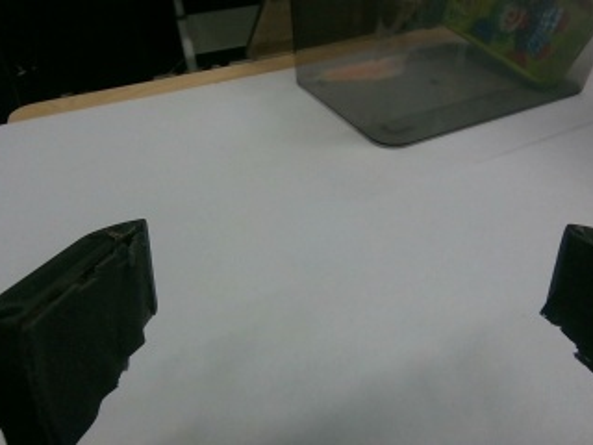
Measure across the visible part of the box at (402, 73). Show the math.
Physical size ≈ 25.3 cm
Opposite edges: (297, 73), (588, 73)
Size in pixels = 588 − 297 = 291 px
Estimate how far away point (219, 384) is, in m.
0.161
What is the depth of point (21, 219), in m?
0.246
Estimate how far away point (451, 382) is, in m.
0.159
